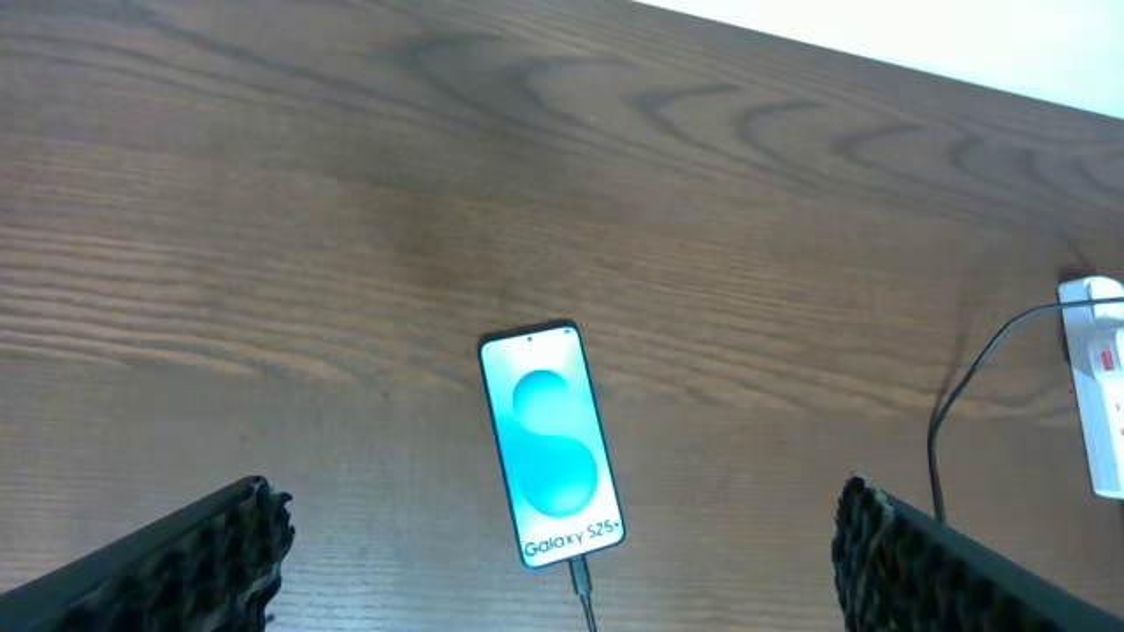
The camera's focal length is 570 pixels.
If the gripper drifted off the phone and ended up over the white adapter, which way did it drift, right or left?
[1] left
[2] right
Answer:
2
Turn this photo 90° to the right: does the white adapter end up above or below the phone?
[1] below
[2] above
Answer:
1
